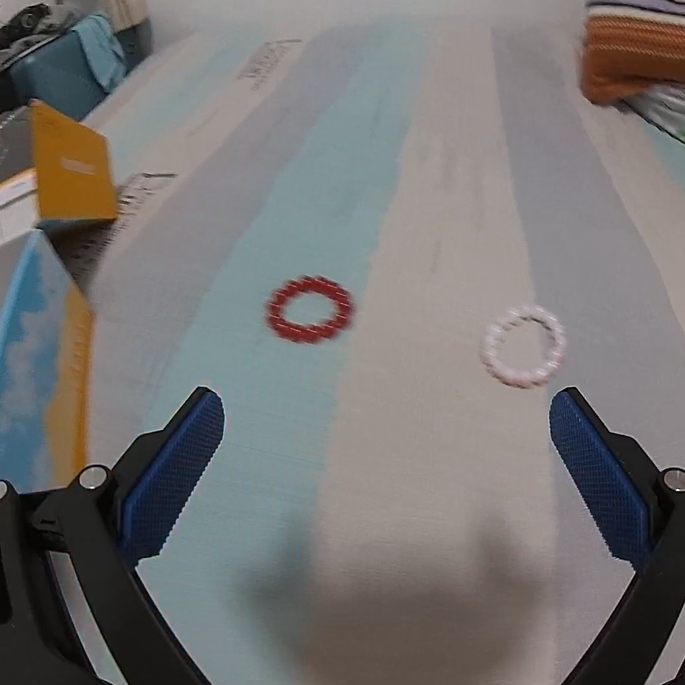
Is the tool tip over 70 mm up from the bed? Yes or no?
Yes.
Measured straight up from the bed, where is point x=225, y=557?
Around 0 mm.
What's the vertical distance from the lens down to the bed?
Around 262 mm.
